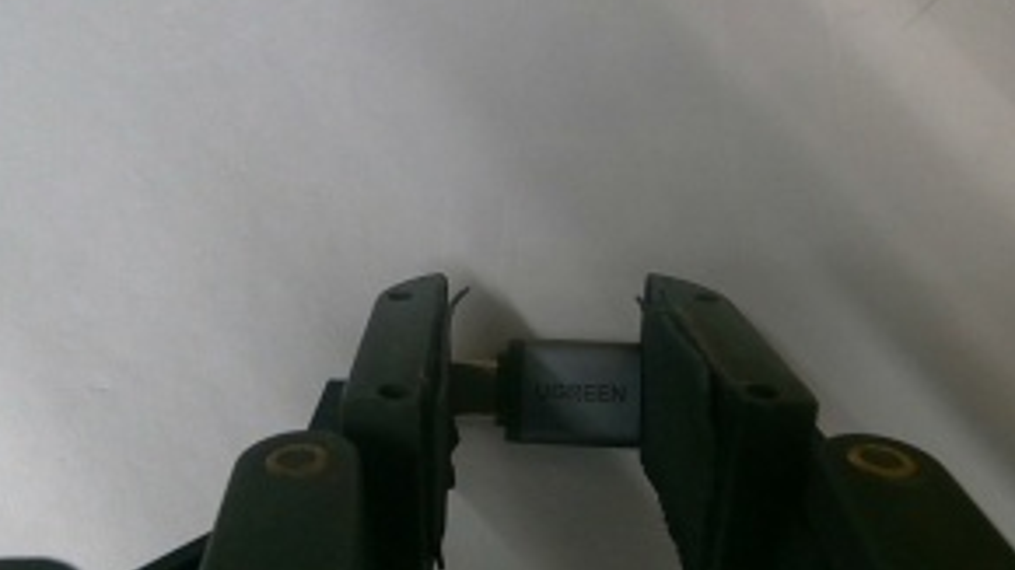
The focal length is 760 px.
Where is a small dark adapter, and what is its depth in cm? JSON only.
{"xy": [582, 400], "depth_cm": 9.0}
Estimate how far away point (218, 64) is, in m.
0.116
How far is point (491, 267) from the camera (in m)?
0.113
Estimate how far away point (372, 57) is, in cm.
11.6
